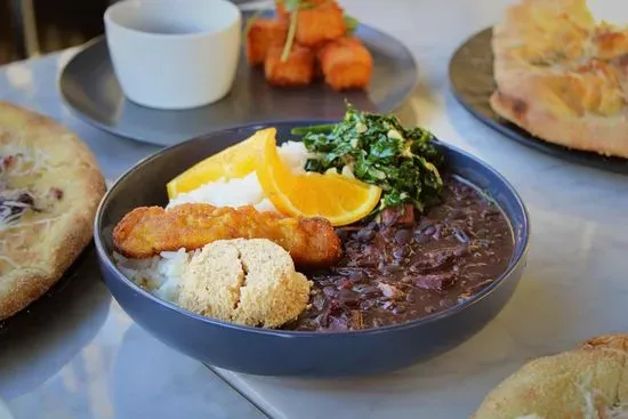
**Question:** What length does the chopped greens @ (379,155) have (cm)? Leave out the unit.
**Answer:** 9.5

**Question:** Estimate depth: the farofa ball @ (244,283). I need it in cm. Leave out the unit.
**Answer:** 66.6

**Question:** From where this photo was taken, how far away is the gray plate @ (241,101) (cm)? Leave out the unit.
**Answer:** 97.5

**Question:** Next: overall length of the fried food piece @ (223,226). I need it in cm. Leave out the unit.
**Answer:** 12.3

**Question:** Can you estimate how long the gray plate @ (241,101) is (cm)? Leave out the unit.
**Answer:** 26.0

